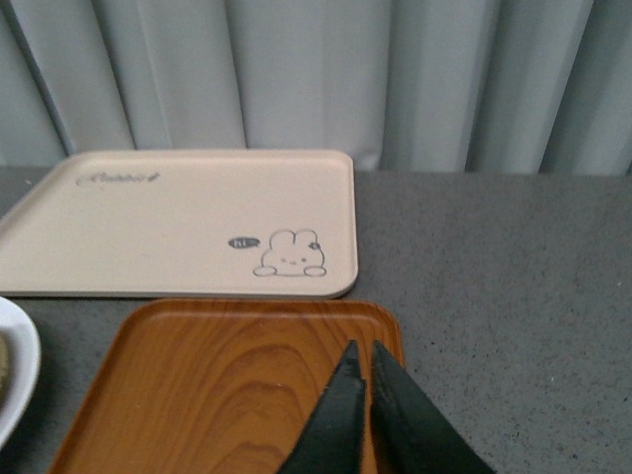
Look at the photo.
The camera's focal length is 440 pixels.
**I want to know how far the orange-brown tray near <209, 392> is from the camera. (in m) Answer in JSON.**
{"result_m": 0.313}

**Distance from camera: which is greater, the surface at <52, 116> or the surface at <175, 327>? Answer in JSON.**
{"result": "surface at <52, 116>"}

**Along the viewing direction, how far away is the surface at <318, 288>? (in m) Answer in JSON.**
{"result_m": 0.397}

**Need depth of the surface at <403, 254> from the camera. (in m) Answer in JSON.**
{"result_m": 0.438}

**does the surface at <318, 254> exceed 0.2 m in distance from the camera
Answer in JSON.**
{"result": true}

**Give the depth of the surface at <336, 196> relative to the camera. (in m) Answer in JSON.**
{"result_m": 0.521}

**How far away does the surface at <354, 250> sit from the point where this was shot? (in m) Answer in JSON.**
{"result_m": 0.425}

